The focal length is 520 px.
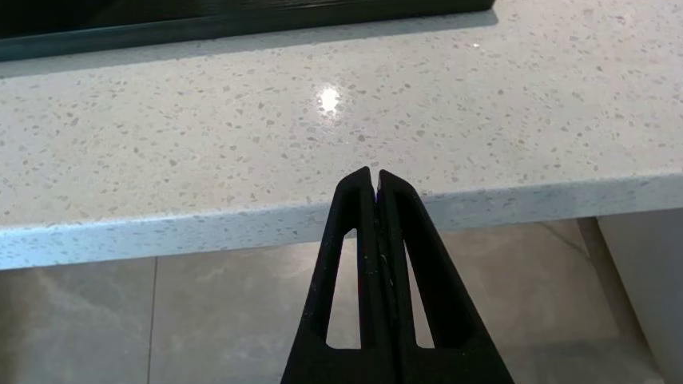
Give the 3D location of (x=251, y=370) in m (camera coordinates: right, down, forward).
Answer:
(-0.187, 0.370, 1.045)

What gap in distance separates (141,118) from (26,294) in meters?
1.05

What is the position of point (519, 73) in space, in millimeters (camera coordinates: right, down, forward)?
(102, -68, 301)

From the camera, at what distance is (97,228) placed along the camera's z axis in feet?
0.81

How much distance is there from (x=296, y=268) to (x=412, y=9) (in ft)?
2.93

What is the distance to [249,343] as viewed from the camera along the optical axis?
1.07 m

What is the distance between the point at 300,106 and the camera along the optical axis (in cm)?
28.7

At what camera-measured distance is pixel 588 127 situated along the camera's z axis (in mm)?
281

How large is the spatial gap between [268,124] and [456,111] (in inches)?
4.06

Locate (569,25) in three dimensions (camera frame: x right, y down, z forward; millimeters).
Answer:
(141, -102, 324)

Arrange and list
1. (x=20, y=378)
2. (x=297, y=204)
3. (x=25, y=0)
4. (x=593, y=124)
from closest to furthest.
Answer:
(x=297, y=204)
(x=593, y=124)
(x=25, y=0)
(x=20, y=378)

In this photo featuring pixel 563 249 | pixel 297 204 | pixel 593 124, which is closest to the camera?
pixel 297 204

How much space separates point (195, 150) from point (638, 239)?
3.314ft

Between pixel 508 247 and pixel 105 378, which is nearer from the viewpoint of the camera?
pixel 105 378

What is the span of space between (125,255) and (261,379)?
2.775 feet

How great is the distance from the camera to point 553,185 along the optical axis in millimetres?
262

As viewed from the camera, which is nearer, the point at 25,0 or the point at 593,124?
the point at 593,124

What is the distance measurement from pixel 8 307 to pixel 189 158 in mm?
1091

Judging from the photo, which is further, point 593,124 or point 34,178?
point 593,124

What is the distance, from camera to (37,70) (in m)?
0.30

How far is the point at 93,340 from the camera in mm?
1068

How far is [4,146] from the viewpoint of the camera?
26.9cm

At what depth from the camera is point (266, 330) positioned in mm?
1084
